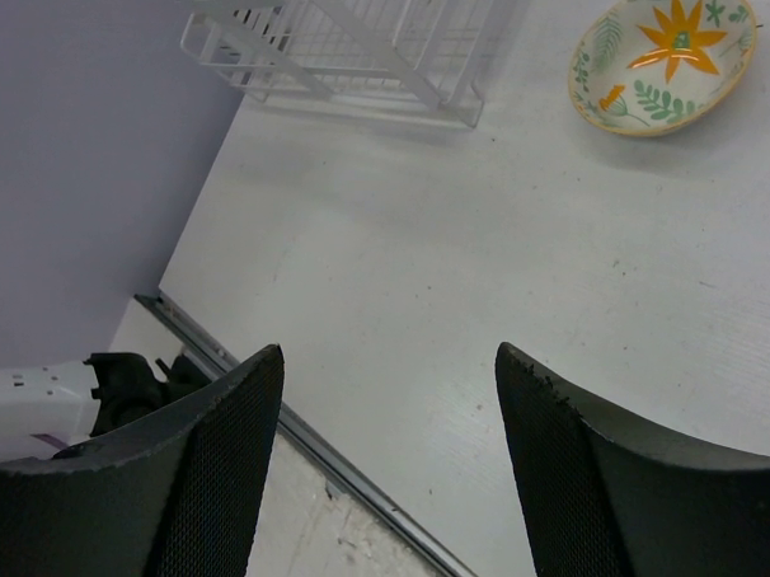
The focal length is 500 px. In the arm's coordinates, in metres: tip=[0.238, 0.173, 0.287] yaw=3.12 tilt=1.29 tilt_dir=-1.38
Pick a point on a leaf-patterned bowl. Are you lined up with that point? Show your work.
Leaf-patterned bowl: at (671, 48)
Spot straight below the gripper: (622, 408)
Error right in the image ≈ 0.081 m
Error up in the image ≈ 0.265 m
Image right, in the arm's axes = (cos(yaw), sin(yaw)) = (cos(3.12), sin(3.12)) = (-1.000, 0.022)
Image up, in the arm's axes = (-sin(yaw), cos(yaw)) = (-0.022, -1.000)
Move = error right × image right + error up × image up = 0.081 × (-1.000, 0.022) + 0.265 × (-0.022, -1.000) = (-0.087, -0.263) m
Target = tip + move = (0.238, 0.173) + (-0.087, -0.263) = (0.151, -0.090) m
Length of the move = √((-0.087)² + (-0.263)²) = 0.277 m
Lined up (within 0.02 m)? 0.277 ≥ 0.02, so no
